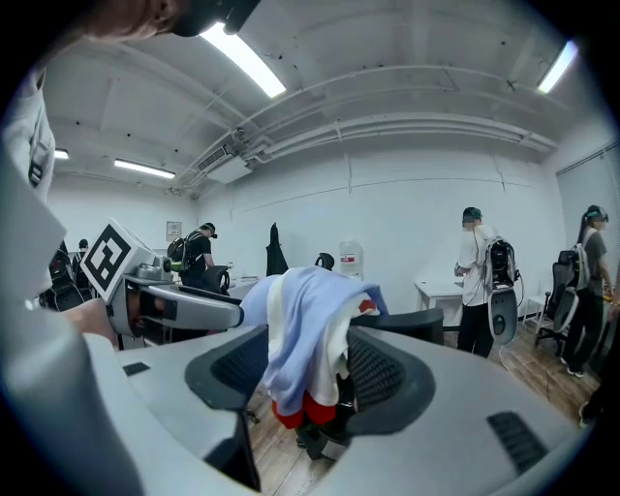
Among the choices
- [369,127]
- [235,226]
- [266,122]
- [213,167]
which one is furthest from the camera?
[235,226]

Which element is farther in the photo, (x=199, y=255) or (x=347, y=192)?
(x=347, y=192)

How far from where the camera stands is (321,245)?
2084 mm

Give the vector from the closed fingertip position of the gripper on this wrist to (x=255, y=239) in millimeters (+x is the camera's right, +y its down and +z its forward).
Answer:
(-1011, -254, 2461)

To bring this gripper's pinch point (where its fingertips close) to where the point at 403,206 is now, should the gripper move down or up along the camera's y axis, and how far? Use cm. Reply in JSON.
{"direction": "up", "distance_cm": 61.3}

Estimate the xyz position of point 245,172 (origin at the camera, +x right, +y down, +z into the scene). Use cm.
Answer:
(-120.4, -143.5, 237.5)

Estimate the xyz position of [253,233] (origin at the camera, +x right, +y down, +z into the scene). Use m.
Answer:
(-1.064, -0.310, 2.580)

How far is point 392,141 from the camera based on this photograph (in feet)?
5.33

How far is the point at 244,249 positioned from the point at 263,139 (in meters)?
1.93

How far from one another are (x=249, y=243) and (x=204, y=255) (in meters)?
1.09

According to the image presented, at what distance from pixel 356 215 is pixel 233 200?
2495mm

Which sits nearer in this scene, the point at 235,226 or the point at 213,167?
the point at 213,167

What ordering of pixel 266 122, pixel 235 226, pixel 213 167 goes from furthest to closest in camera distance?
pixel 235 226
pixel 213 167
pixel 266 122

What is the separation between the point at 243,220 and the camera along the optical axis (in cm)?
268.1

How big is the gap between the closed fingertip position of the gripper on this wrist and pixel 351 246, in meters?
1.74

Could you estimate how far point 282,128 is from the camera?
1.88 m

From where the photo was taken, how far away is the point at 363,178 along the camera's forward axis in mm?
1819

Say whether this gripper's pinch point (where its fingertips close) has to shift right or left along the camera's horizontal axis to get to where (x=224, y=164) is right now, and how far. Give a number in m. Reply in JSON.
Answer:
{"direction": "left", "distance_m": 1.447}

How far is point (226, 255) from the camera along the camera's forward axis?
9.554ft

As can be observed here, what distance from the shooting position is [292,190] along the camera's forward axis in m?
2.25

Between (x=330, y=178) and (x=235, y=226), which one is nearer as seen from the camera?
(x=330, y=178)

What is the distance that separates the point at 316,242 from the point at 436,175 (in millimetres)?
1906

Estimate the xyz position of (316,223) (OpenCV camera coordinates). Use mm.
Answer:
(77, -401, 2104)

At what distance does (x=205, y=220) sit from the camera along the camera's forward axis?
324.2 cm

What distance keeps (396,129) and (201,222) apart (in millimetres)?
4459

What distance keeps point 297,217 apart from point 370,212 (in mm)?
1066

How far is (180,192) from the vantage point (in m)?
2.82
